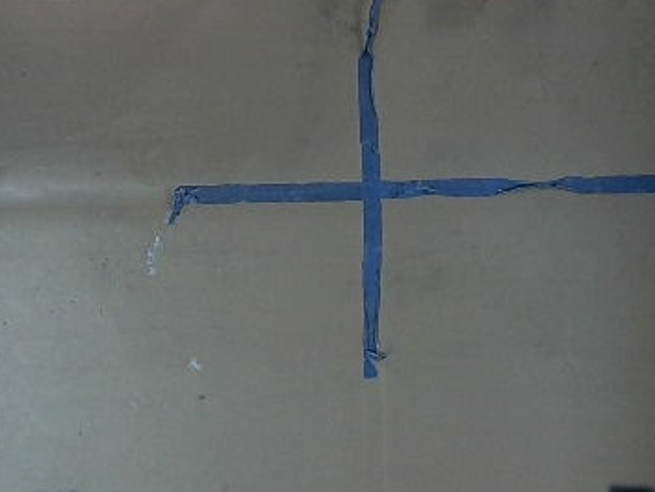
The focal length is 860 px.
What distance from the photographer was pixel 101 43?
449 mm

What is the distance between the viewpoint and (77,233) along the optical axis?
17.94 inches

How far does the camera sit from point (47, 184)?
452 millimetres

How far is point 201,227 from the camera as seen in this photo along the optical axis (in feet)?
1.516

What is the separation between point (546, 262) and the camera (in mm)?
482

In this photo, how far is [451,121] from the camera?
470 mm

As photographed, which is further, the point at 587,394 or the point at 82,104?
the point at 587,394

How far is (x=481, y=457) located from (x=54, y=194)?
27.3 cm

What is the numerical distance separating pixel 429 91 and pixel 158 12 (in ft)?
0.498

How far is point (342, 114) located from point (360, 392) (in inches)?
5.98

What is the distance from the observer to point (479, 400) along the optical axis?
1.590 ft

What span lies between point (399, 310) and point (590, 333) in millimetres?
107

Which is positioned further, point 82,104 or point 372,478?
point 372,478

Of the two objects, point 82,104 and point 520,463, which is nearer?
point 82,104

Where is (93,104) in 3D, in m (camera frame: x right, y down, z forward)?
(-0.125, -0.075, 0.451)

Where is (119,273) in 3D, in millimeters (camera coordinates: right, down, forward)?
(-112, 15, 460)

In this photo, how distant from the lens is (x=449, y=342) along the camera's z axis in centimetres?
48.1

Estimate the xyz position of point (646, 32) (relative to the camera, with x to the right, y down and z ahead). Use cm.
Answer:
(17.4, -11.7, 47.7)

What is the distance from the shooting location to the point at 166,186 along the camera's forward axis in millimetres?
458

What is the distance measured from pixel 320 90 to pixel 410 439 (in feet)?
0.646

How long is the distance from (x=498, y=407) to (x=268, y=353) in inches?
5.12
